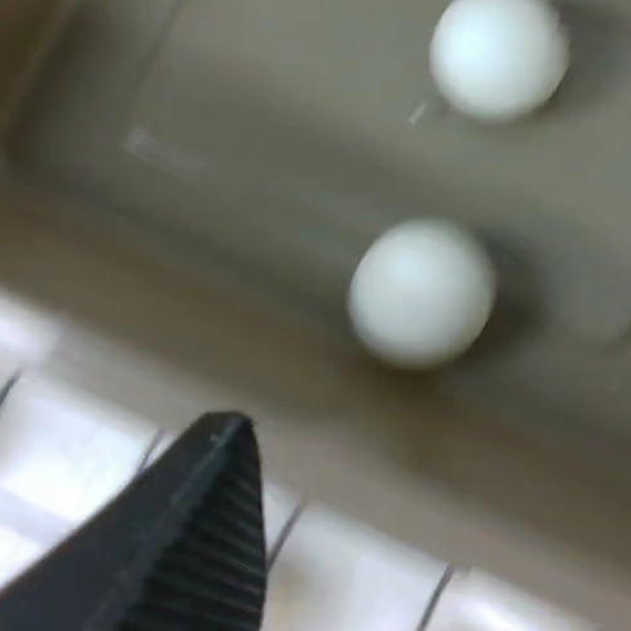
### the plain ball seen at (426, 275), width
About 4.3 centimeters across.

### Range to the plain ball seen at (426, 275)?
Depth: 31.7 centimeters.

